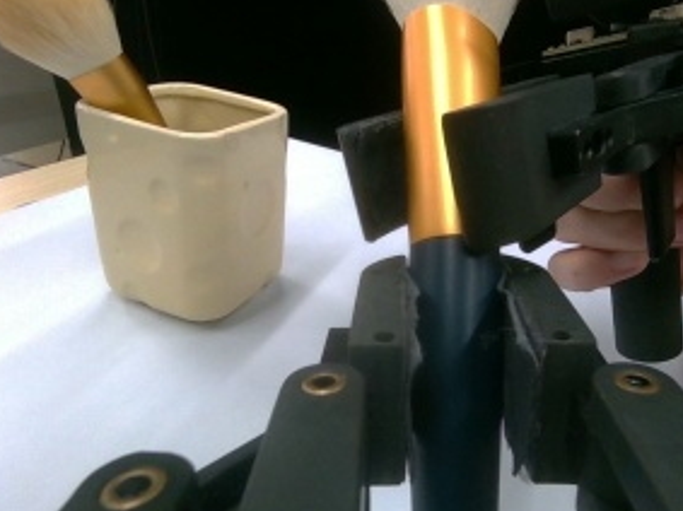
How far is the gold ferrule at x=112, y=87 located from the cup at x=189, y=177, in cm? I'd say 5.5 centimetres.
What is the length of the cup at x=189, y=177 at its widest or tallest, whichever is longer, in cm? Looks like 13.5 centimetres.
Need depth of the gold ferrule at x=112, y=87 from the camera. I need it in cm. Close to 24.0 centimetres.
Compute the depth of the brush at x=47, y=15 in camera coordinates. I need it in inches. I'd estimate 8.2 inches.
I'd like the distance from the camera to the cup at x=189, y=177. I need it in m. 0.240 metres or so.
